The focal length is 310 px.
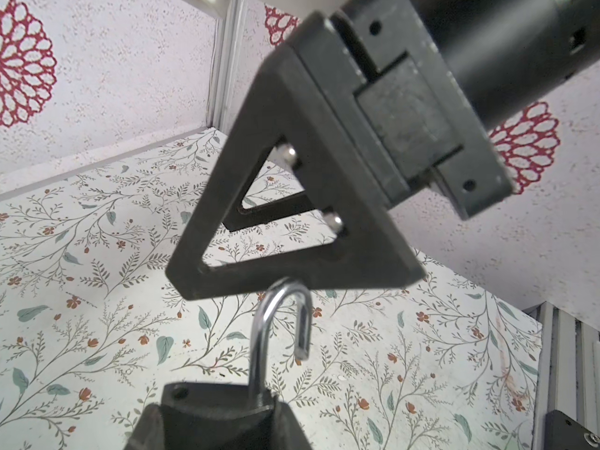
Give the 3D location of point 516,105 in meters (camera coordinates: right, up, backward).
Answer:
(0.064, 0.034, -0.119)

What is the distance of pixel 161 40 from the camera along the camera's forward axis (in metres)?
0.582

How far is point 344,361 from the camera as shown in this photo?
0.405 meters

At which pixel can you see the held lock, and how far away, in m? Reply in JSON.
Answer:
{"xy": [211, 426], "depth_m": 0.079}

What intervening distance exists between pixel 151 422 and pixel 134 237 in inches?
16.44

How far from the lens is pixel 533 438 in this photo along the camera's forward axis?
425 millimetres

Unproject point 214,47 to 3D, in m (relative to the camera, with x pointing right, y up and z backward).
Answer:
(-0.197, 0.378, -0.708)

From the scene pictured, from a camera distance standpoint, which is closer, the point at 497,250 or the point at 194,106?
the point at 497,250

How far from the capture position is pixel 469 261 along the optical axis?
2.160ft

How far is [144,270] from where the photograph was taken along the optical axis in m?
0.395

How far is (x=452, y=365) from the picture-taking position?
460 mm

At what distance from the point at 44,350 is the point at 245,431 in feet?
1.083

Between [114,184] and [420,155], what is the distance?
54.4cm

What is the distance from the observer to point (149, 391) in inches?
11.46

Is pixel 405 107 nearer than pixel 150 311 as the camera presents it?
Yes

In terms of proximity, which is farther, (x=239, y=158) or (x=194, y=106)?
(x=194, y=106)

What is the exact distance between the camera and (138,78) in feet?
1.879
